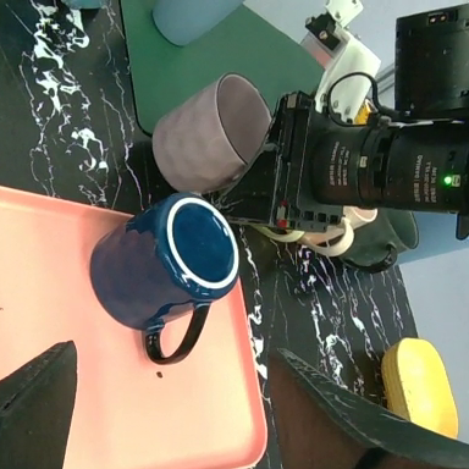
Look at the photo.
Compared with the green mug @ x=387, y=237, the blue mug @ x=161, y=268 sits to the left in the photo.
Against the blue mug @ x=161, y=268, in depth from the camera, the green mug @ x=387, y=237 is farther.
